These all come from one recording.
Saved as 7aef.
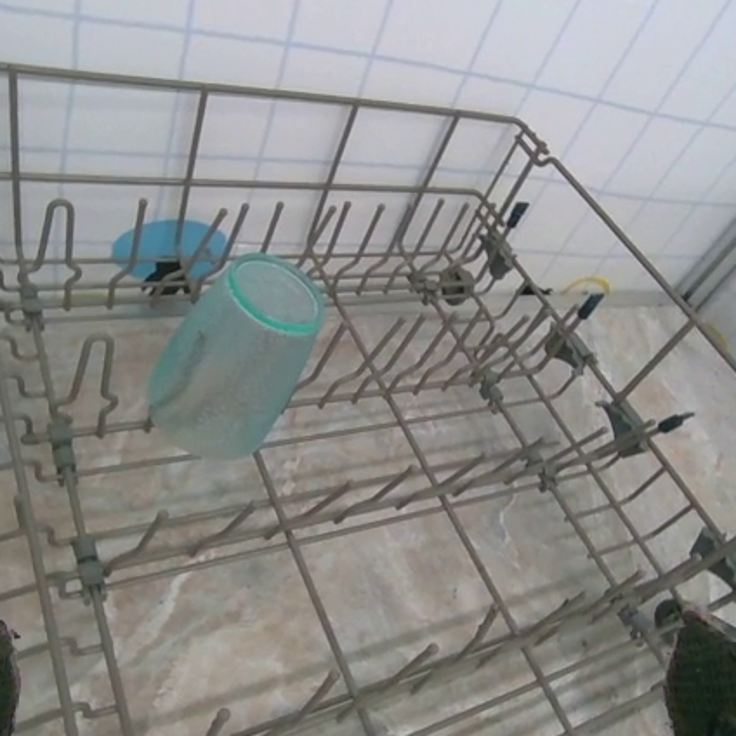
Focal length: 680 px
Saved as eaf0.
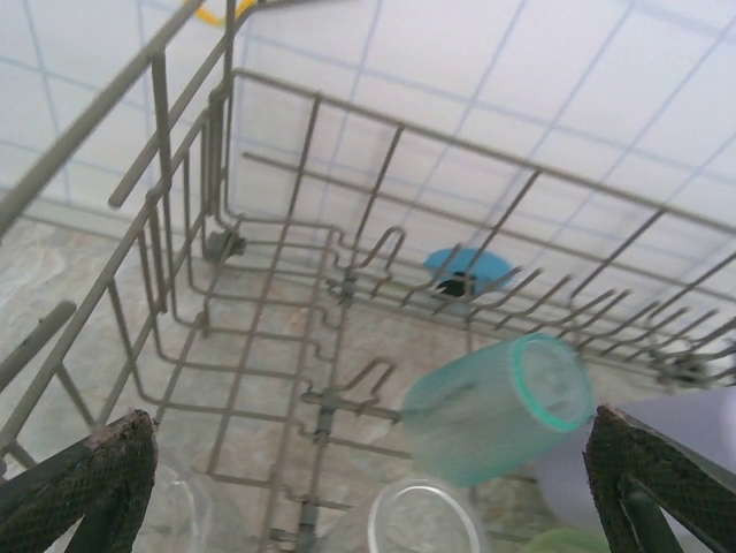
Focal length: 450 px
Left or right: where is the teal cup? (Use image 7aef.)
left
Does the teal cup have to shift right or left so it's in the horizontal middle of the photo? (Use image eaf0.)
left
